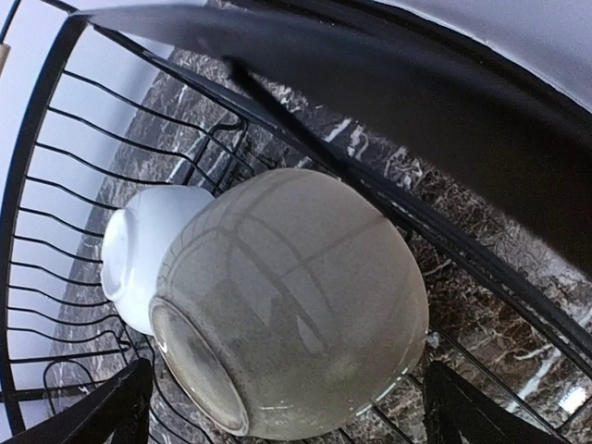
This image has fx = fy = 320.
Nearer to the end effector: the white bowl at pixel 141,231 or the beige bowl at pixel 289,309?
the beige bowl
